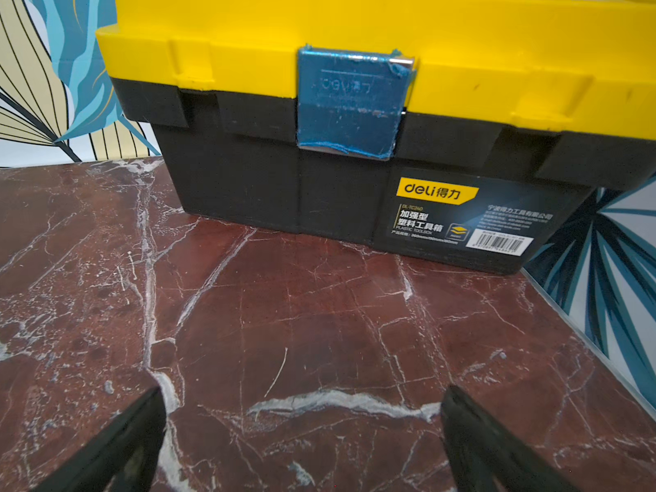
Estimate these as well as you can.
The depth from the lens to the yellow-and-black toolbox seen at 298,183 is 230 mm.
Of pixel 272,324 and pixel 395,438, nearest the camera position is pixel 395,438.
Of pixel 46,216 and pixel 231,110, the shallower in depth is pixel 231,110.
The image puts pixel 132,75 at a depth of 178 mm.
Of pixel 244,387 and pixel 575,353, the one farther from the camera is pixel 575,353.
